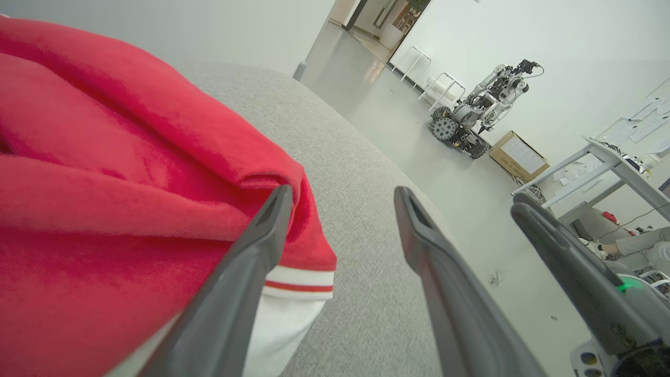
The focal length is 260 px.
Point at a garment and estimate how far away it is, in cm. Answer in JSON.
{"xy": [143, 173], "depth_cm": 9.1}
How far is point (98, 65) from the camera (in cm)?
11.9
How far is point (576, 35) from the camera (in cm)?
266.1
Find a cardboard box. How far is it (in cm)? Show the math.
Position in the image: (515, 155)
Edge pixels: (508, 171), (529, 146)
Span in the image = √((529 - 508)² + (171 - 146)²) = 33 px
True span ≈ 36.7 cm
Depth = focal length · true span / span in the image = 260 · 36.7 / 33 = 289.2 cm
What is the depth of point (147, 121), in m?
0.11
